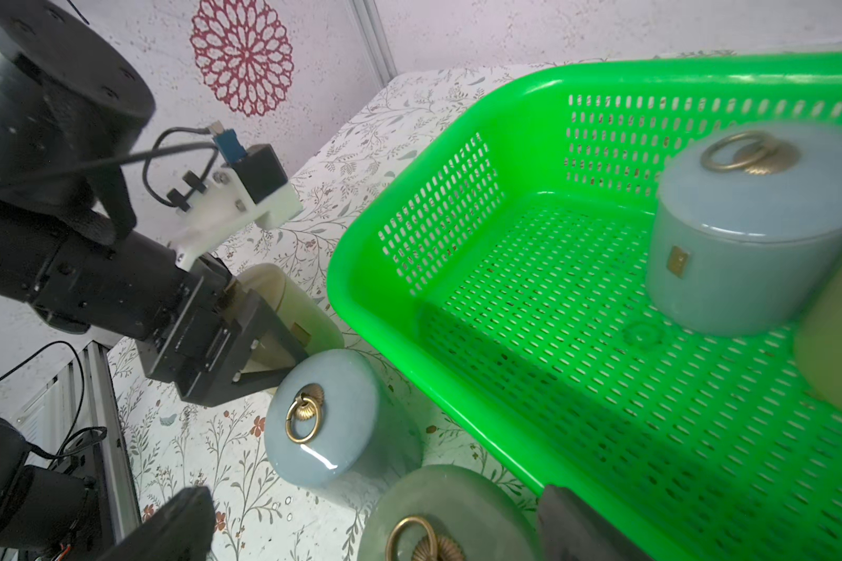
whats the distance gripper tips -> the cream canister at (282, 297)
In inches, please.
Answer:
I'd put it at 6.7 inches.
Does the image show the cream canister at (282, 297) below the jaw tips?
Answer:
No.
